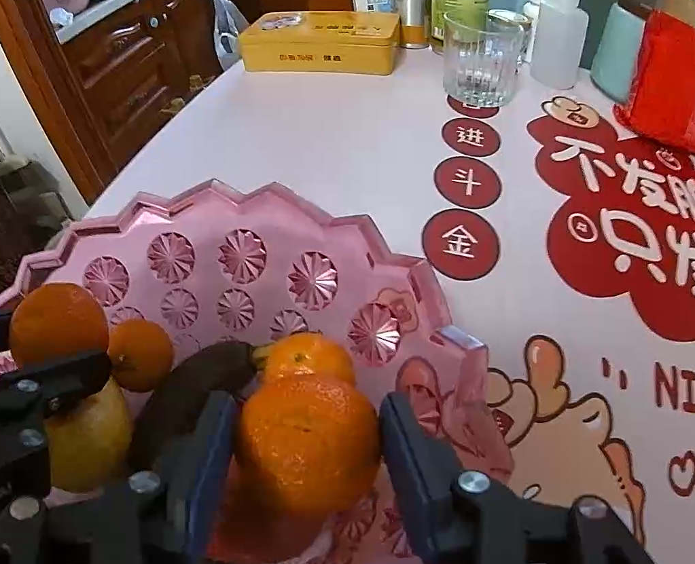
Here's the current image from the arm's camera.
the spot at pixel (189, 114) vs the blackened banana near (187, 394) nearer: The blackened banana near (187, 394).
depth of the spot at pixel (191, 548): 6.1 cm.
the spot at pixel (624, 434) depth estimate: 19.2 cm.
